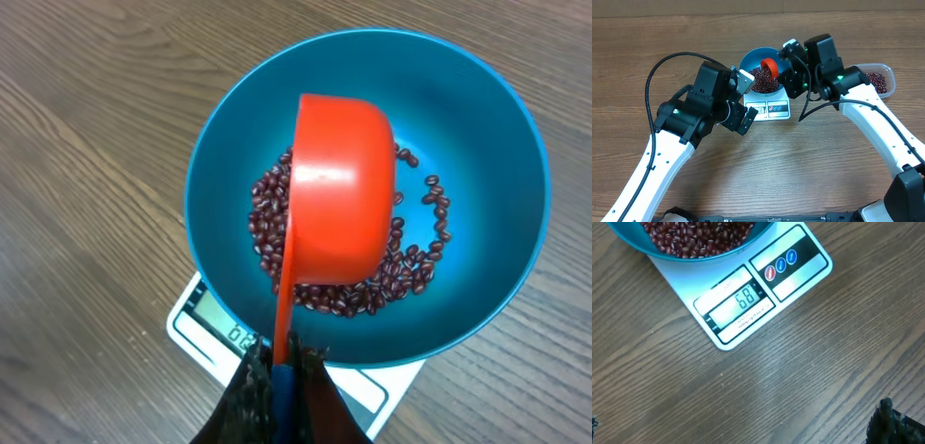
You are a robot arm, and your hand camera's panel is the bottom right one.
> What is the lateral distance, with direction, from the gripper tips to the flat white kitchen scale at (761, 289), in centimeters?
Roughly 2.7 cm right.
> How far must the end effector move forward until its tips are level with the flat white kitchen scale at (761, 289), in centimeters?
21.5 cm or so.
